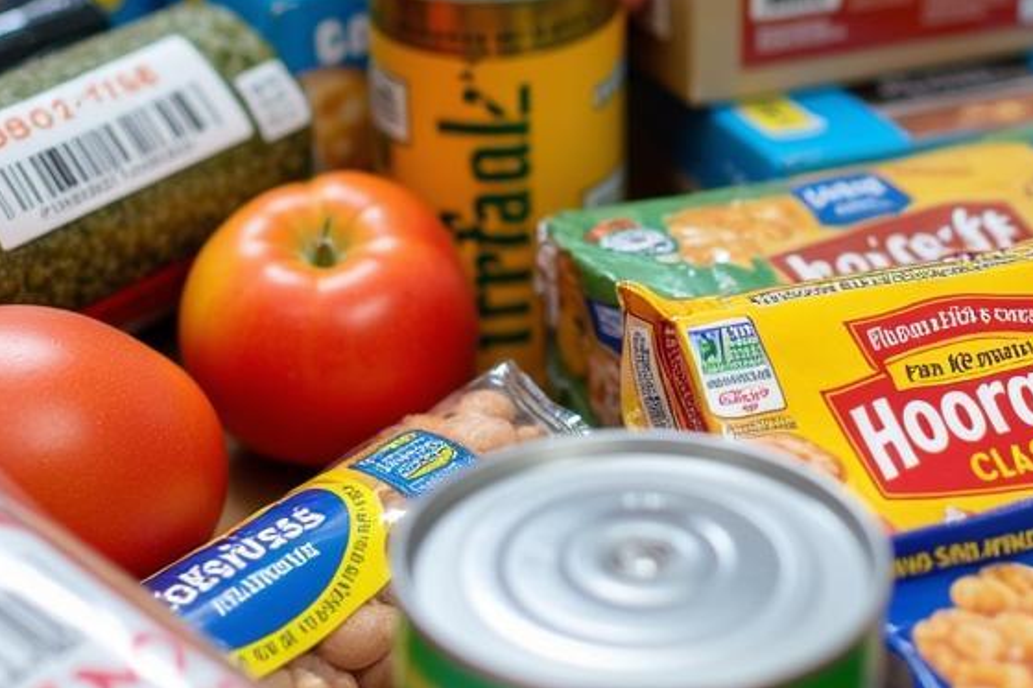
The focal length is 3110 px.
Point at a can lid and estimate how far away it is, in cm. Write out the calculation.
Location: (642, 569)
Endpoints: (393, 565), (888, 572)
Size in the image = sqrt((888 - 393)**2 + (572 - 565)**2) = 495 px
Physical size ~ 8.5 cm
Distance from the camera = focal length * physical size / size in the image = 3110 * 8.5 / 495 = 53.4 cm
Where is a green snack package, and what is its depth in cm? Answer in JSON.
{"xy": [838, 225], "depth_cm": 70.9}
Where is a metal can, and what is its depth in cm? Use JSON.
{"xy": [648, 674], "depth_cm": 51.2}
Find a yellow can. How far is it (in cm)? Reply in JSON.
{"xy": [498, 80], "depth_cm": 71.6}
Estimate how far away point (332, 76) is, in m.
0.775
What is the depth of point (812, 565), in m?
0.535
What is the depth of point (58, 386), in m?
0.646
